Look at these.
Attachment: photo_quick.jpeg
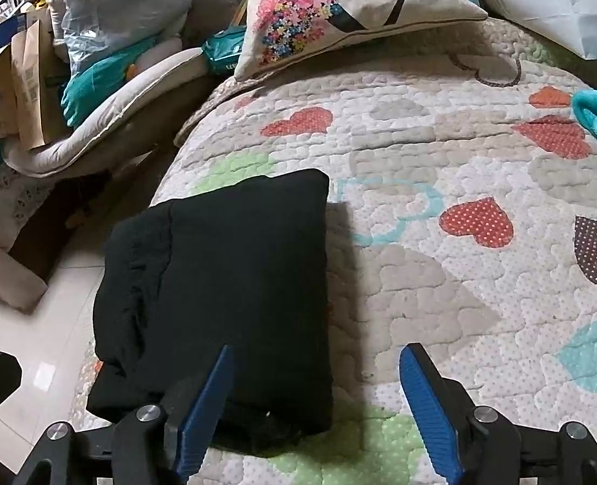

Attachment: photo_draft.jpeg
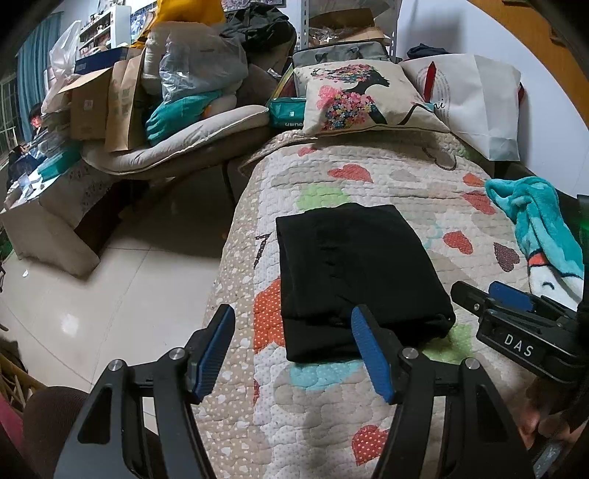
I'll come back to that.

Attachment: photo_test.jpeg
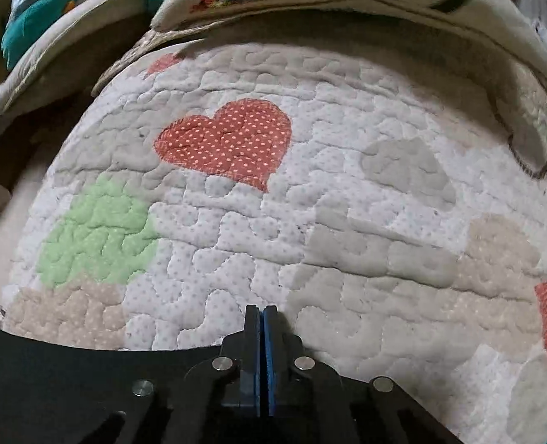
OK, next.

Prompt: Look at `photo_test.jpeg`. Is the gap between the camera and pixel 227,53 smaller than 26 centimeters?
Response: yes

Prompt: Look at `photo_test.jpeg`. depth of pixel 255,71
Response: 18.3 centimeters

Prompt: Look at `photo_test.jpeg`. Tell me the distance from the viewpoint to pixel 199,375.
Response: 6.6 centimeters

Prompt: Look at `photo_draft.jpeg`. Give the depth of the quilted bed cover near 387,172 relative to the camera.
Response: 45.9 centimeters

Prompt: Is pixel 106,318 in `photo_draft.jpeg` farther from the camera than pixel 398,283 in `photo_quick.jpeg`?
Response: yes

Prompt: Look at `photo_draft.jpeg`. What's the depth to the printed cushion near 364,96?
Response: 43.9 centimeters

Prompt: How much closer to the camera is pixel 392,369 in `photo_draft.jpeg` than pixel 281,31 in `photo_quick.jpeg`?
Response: 35.1 centimeters

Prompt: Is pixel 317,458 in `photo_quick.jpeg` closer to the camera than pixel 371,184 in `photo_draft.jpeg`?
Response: yes

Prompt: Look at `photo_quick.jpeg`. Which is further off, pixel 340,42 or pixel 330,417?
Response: pixel 340,42

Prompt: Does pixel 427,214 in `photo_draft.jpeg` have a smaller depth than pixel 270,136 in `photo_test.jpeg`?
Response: no

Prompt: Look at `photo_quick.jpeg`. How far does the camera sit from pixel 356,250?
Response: 26.0 centimeters

